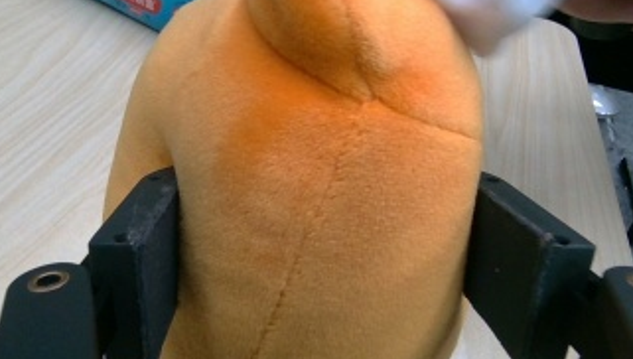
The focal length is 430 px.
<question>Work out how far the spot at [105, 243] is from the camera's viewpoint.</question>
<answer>6.4 centimetres</answer>
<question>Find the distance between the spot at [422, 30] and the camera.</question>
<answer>7.5 centimetres</answer>
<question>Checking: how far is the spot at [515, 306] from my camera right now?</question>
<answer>7.8 centimetres</answer>
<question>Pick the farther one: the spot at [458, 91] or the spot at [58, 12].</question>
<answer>the spot at [58, 12]</answer>
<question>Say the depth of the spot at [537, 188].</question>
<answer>24.7 centimetres</answer>
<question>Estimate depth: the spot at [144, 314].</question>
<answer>6.7 centimetres</answer>
